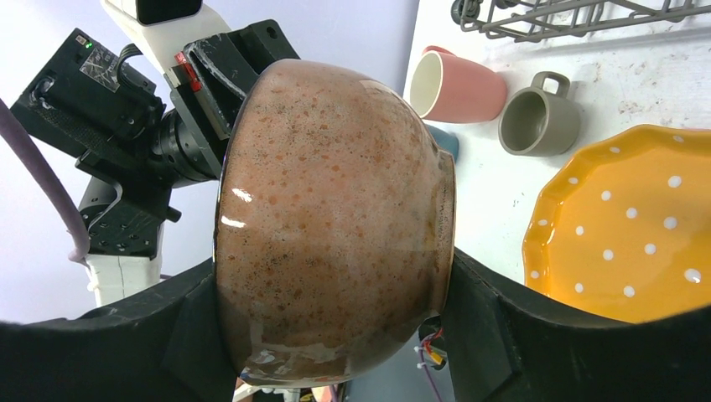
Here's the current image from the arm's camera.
Give the 3D distance separating the surface at (394, 196) and the surface at (365, 49). Give it in cm. Number only.
67.6
Can you tell me which is farther away, the surface at (415, 311) or the surface at (365, 49)?
surface at (365, 49)
Tell me the distance between the surface at (185, 121) and the surface at (438, 187). Give it in cm. Number only.
14.9
What's the depth of the surface at (231, 235) in this frame (cm)? Number only.
9.5
Estimate the true distance between the surface at (415, 311) and the surface at (231, 235). Give it in cm. Number only.
6.0
Which one's further back, the surface at (662, 55) or the surface at (185, 121)?
surface at (662, 55)
How much distance separates the camera from the surface at (394, 196) (cm)? Number only.
10.4
Find the distance between the surface at (438, 187) and the camera. Give it in cm. Number only.
11.5
